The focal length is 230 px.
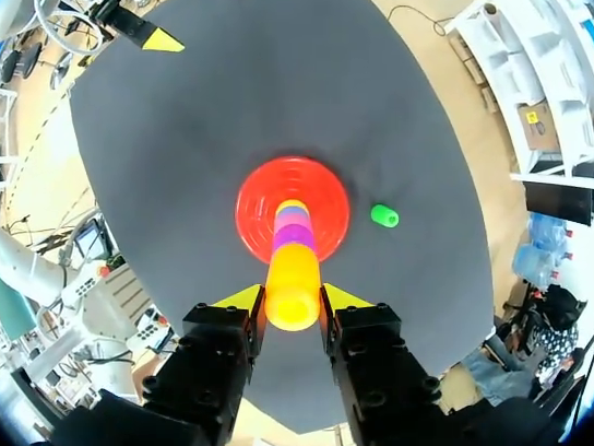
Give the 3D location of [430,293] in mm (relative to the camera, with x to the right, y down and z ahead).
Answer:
(271, 150, 400)

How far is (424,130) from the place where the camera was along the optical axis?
333 mm

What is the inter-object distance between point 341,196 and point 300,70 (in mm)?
210

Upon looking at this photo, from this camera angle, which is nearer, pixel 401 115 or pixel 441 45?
pixel 401 115

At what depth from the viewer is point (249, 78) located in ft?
1.00

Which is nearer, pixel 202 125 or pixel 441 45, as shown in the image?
pixel 202 125

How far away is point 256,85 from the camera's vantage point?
31.0 cm

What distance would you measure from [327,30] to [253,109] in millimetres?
196

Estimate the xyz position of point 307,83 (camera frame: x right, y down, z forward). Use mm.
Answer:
(16, -216, 312)

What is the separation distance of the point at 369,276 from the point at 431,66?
1302 mm

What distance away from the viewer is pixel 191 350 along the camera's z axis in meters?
0.07

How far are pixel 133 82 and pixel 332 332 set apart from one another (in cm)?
48.7

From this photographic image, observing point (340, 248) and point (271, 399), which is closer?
point (340, 248)

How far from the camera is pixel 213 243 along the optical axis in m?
0.36

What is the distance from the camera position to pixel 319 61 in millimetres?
304

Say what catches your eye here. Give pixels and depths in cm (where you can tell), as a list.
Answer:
- orange cylinder (293, 277)
- green cylinder (383, 214): 32.4 cm

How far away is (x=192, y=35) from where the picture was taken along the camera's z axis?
27.9 cm

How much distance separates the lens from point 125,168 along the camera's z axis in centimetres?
32.7
